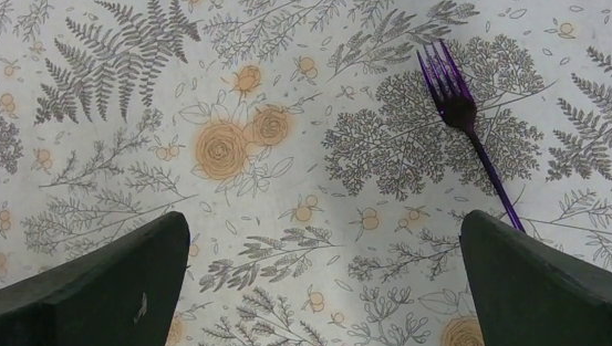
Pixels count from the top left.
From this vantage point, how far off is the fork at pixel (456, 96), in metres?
around 0.315 metres
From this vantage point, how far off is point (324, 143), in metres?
around 0.338 metres
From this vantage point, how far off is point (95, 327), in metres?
around 0.093 metres
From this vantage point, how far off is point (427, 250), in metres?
around 0.320 metres
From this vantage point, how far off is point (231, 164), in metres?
around 0.355 metres
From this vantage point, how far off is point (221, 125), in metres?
around 0.357 metres
